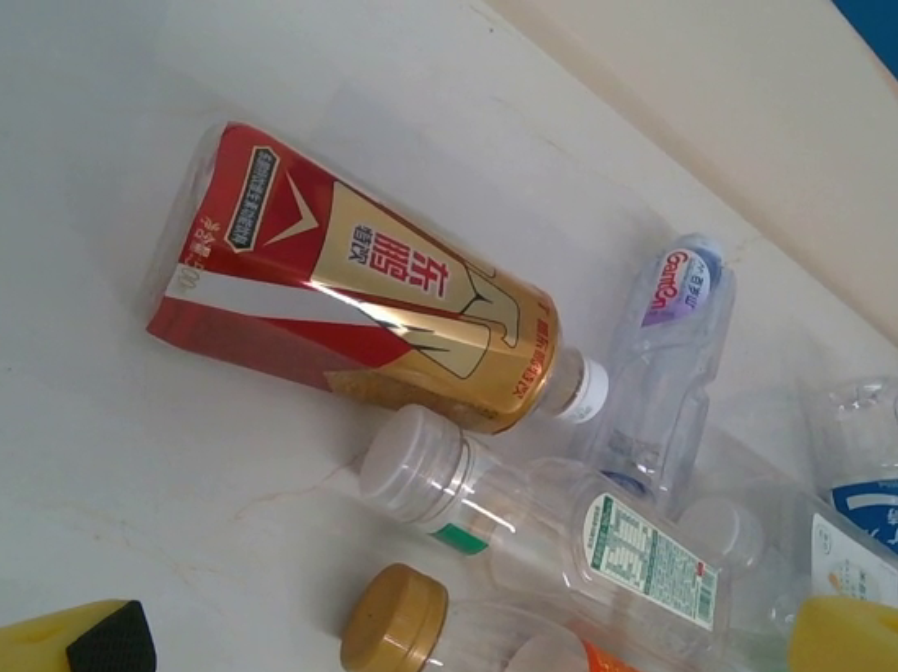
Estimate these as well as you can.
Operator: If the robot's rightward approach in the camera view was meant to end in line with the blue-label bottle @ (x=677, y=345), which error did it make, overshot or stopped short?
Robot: stopped short
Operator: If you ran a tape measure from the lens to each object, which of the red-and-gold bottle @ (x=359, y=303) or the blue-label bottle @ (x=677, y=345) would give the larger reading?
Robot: the blue-label bottle
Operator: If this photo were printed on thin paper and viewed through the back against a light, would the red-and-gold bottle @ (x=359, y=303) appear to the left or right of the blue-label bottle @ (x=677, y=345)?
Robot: right
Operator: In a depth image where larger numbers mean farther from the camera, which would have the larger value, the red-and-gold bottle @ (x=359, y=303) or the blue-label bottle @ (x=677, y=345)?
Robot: the blue-label bottle
